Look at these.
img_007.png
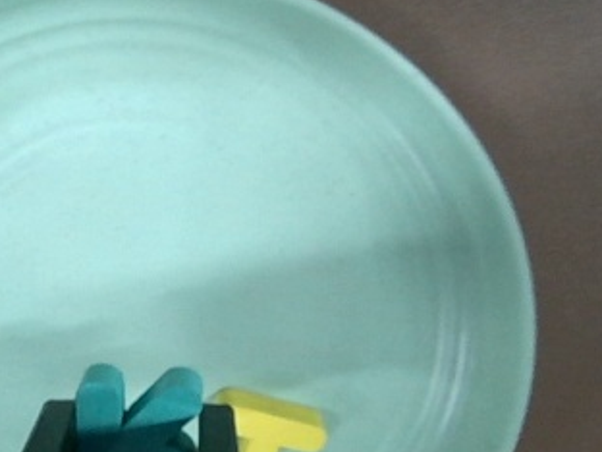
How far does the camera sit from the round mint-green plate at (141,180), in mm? 191
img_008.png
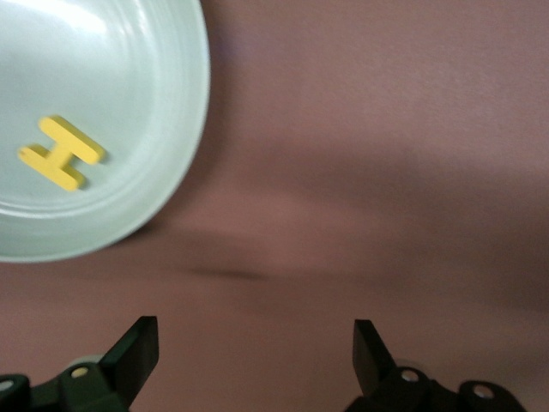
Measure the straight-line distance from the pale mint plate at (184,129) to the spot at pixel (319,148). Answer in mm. 78
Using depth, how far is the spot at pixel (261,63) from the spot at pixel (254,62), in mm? 4
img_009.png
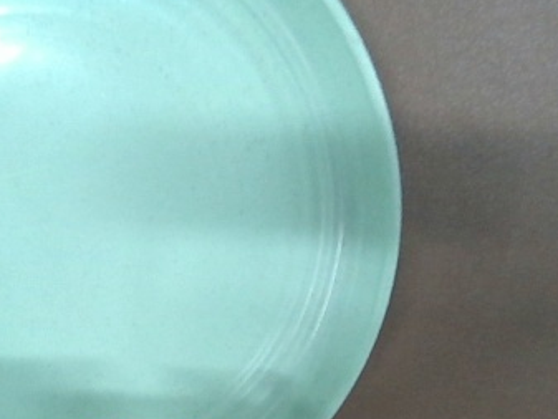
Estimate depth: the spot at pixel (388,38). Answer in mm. 196
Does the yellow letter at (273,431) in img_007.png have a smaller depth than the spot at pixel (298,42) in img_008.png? No
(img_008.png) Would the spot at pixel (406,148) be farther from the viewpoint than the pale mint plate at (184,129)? Yes
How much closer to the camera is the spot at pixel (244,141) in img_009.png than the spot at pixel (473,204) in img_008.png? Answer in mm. 31
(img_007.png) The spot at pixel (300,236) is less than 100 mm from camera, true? No
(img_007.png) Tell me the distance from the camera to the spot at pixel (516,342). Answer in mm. 194
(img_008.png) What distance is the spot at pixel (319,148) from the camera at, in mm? 197
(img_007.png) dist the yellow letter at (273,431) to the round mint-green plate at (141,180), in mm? 78
